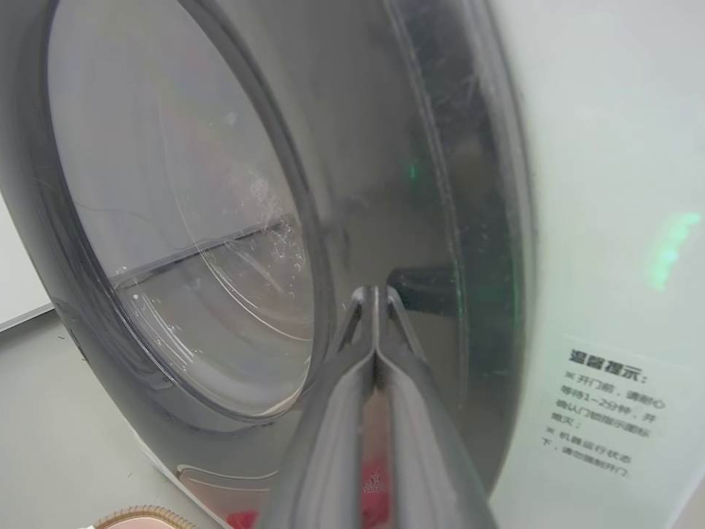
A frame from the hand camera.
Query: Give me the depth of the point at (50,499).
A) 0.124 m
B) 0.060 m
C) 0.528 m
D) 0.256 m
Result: C
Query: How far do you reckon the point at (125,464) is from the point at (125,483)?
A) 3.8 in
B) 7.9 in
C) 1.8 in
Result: C
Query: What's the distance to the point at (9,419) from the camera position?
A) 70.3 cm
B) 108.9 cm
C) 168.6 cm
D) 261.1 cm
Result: A
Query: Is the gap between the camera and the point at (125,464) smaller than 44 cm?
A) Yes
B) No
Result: B
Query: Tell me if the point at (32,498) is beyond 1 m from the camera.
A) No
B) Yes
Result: A
